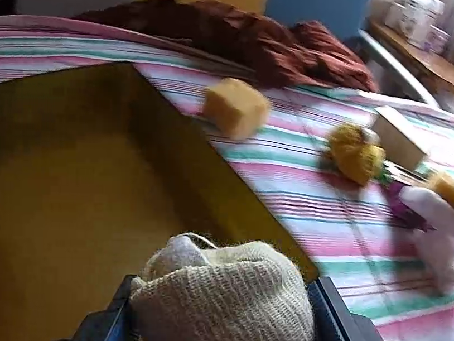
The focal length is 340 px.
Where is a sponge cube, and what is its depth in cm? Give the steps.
Location: (235, 107)
Edge pixels: (211, 86), (258, 131)
Size in pixels = √((258 - 211)² + (131 - 86)²) = 65 px
Physical size ≈ 7.0 cm
Depth = focal length × physical size / size in pixels = 340 × 7.0 / 65 = 36.6 cm
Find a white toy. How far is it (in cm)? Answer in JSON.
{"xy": [446, 237], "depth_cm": 30.1}
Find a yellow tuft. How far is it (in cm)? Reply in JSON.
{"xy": [354, 150], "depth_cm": 35.9}
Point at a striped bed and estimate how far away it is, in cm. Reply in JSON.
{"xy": [368, 248], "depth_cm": 30.6}
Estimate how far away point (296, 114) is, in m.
0.447
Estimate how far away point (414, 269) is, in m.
0.305
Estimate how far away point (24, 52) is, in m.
0.383
